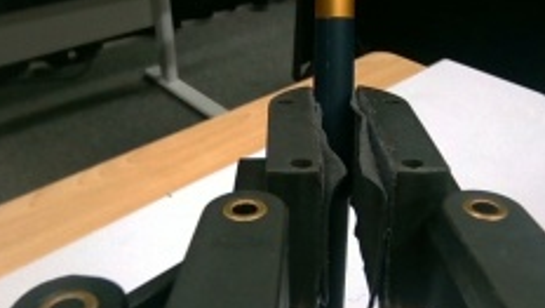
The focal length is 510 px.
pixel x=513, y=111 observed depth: 52.1cm
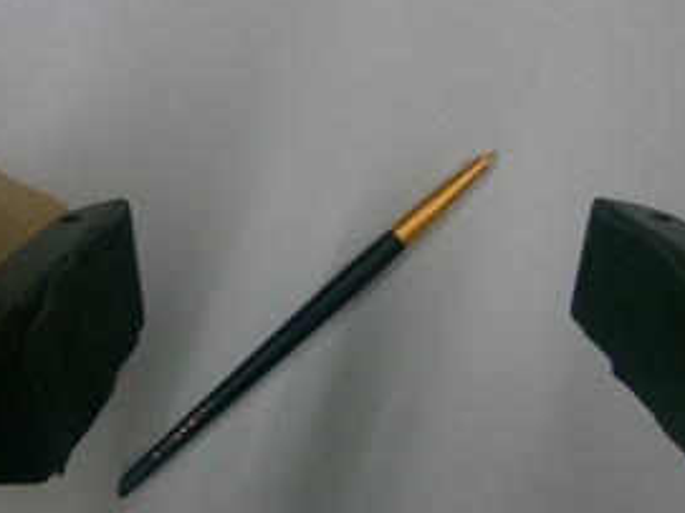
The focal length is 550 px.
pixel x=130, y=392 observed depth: 16.4cm
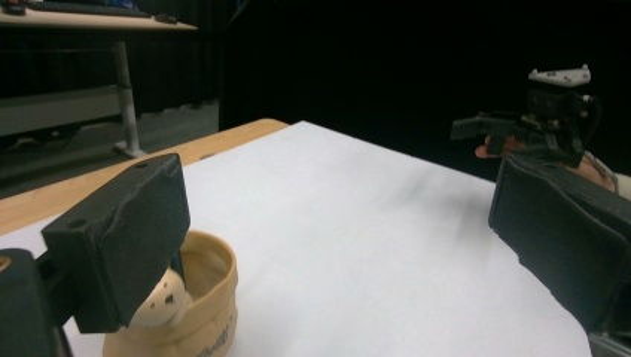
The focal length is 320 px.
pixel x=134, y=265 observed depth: 6.4cm
